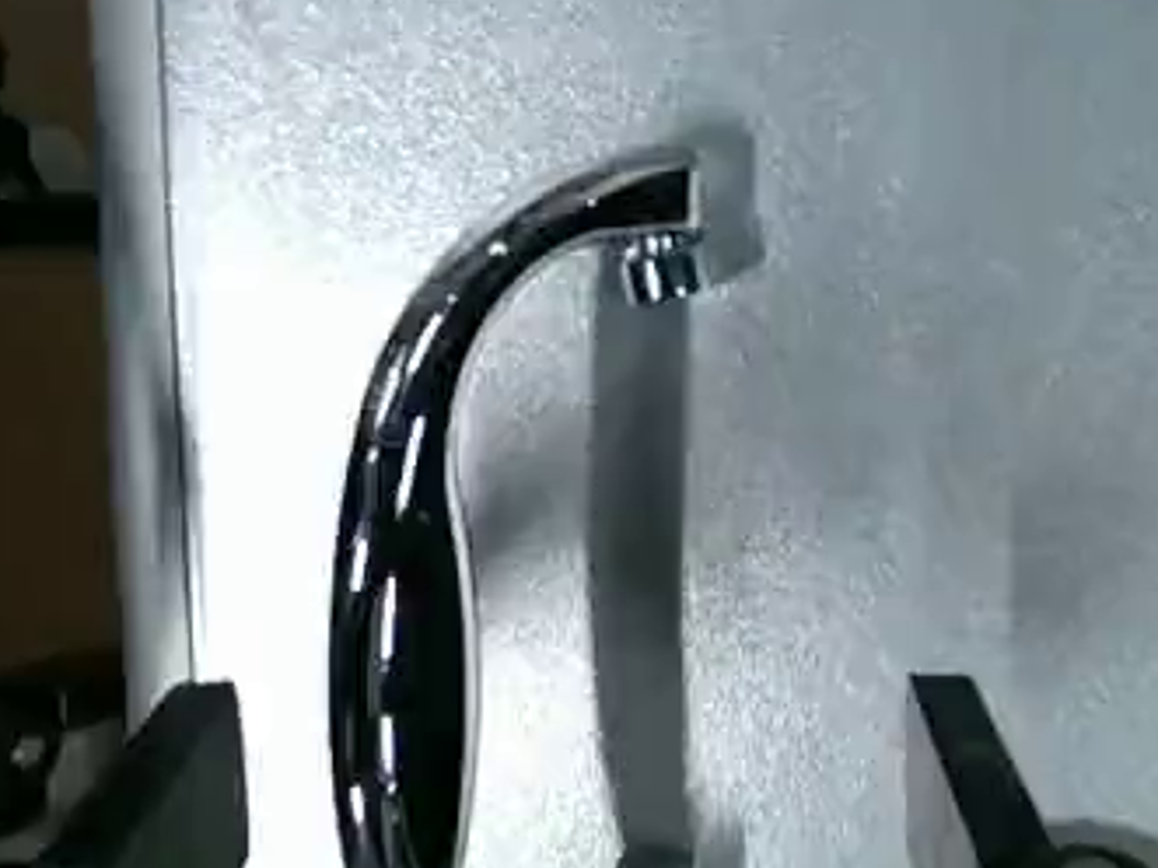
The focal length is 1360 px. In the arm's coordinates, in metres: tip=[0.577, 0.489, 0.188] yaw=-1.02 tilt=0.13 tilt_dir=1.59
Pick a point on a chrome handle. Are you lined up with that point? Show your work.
Chrome handle: pixel (400, 614)
Going straight down, the gripper lands at: (618, 628)
Gap right in the image ≈ -0.019 m
Gap up in the image ≈ 0.013 m
Image right, in the arm's axes = (cos(yaw), sin(yaw)) = (cos(-1.02), sin(-1.02)) = (0.523, -0.852)
Image up, in the arm's axes = (-sin(yaw), cos(yaw)) = (0.852, 0.523)
Move = gap right · image right + gap up · image up = -0.019 · (0.523, -0.852) + 0.013 · (0.852, 0.523) = (0.001, 0.023) m
Goal = tip + move = (0.577, 0.489) + (0.001, 0.023) = (0.578, 0.512) m
Length of the move = √(0.001² + 0.023²) = 0.023 m
Lined up (within 0.02 m)? 0.023 ≥ 0.02, so no
